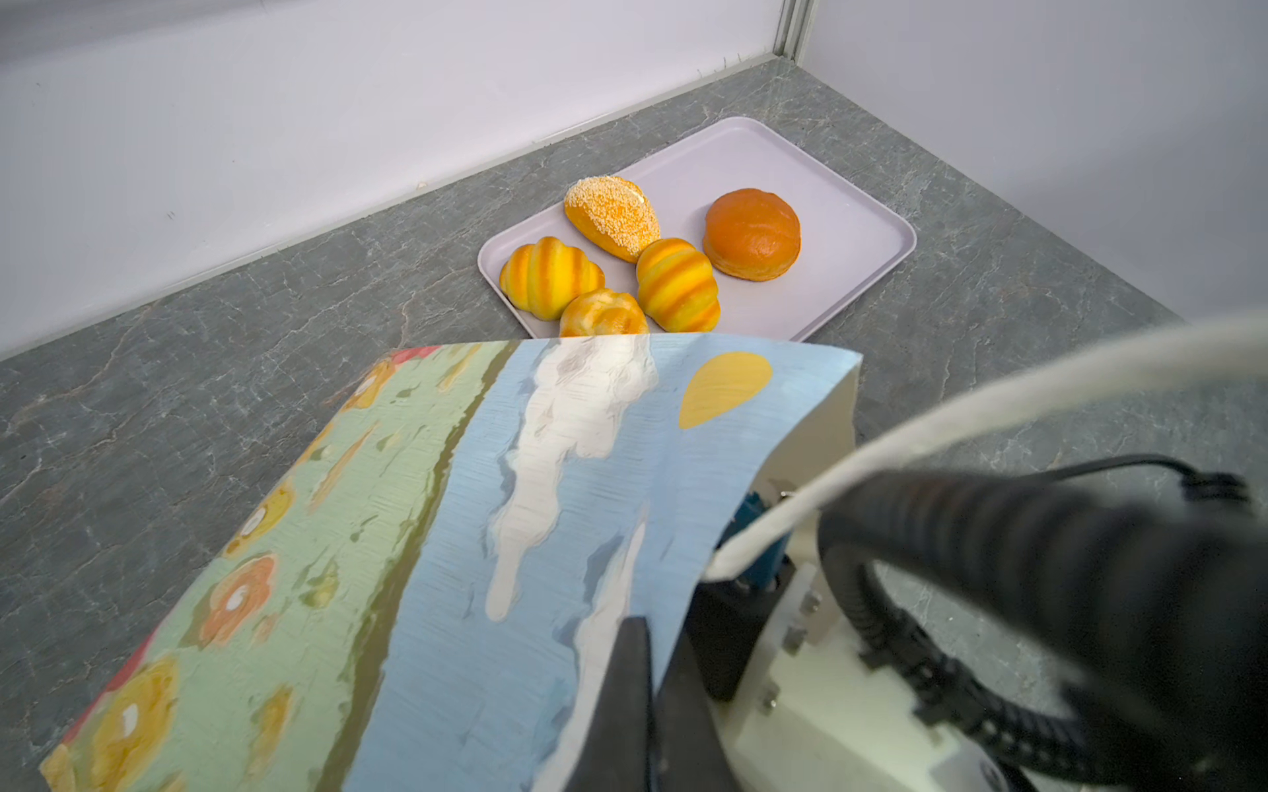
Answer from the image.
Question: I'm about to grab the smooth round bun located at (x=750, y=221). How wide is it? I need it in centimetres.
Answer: 8.9 cm

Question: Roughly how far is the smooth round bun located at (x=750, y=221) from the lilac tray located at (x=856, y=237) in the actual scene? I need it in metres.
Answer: 0.136 m

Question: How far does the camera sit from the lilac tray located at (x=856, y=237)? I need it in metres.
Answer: 0.468 m

